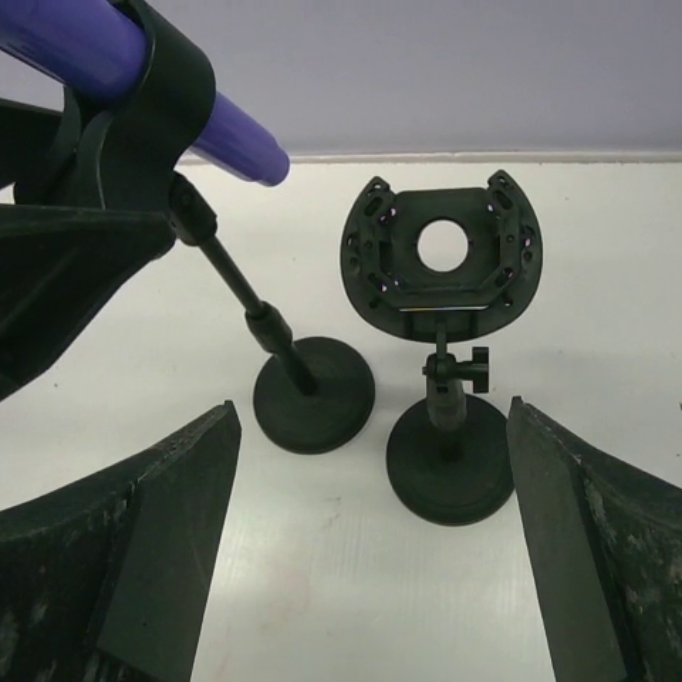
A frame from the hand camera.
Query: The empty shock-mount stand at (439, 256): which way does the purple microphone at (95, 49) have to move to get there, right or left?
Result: right
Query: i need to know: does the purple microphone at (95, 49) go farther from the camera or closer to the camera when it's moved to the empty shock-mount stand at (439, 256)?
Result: farther
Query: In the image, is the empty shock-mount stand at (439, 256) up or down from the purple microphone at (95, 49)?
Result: down
